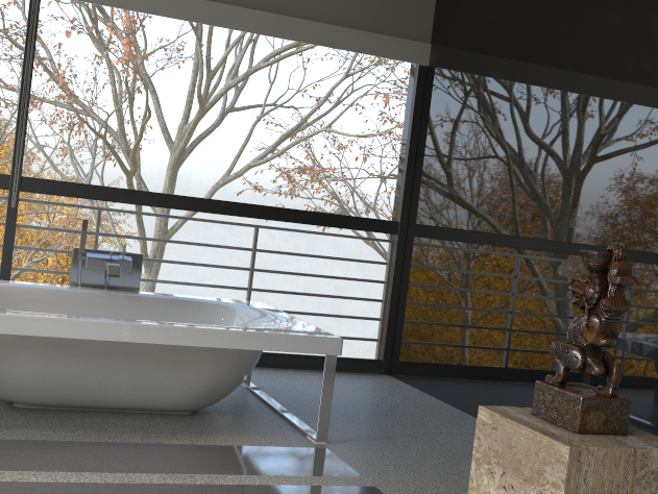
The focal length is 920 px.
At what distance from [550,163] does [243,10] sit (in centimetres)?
226

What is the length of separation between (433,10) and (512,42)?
3.77 ft

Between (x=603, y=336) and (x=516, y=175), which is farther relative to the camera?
(x=516, y=175)

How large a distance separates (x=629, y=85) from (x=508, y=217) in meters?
1.13

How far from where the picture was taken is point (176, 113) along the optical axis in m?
7.63

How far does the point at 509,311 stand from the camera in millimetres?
5173

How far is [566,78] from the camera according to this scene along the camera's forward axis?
489cm

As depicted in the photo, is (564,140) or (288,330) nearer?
(288,330)

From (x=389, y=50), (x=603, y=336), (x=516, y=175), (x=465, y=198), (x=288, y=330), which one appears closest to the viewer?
(x=603, y=336)

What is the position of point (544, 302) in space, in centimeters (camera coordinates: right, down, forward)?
(113, 29, 487)

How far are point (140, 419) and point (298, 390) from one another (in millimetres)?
1400

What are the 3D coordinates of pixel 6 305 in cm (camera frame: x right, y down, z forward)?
(-169, 31, 482)

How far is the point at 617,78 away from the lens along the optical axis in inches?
177

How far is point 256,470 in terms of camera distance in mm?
3755

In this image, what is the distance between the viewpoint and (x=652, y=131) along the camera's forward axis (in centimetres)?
423

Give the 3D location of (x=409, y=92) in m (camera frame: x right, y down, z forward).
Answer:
(0.97, -1.87, 11.20)

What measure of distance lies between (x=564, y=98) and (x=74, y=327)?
9.06 feet

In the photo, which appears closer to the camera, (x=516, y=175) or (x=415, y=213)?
(x=516, y=175)

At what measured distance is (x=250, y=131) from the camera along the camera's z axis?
762 inches

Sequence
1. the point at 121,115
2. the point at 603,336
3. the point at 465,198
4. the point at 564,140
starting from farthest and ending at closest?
the point at 121,115
the point at 465,198
the point at 564,140
the point at 603,336

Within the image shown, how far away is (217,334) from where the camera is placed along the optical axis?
4100 mm

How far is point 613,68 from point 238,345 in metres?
2.26

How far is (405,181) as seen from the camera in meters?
6.45
